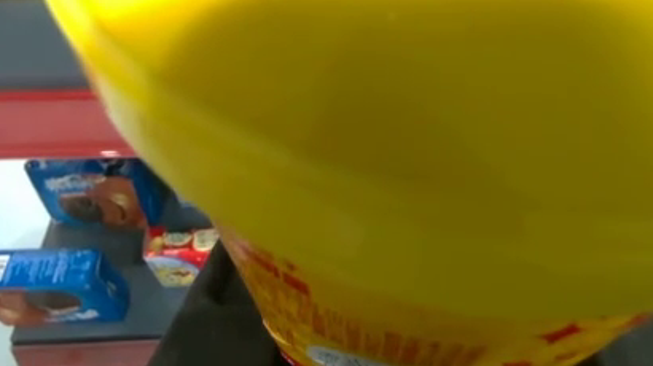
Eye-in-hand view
> Compute the depth of point [7, 97] in camera coordinates.
11.1 inches
> What distance separates point [199, 249] from the camera?
22.8 inches
> Which is nearer in depth, point [139, 320] or point [26, 96]?
point [26, 96]
> Between point [78, 115] and point [83, 330], which is at greater depth?
point [83, 330]
> What's the range from the camera to point [109, 145]?
11.7 inches
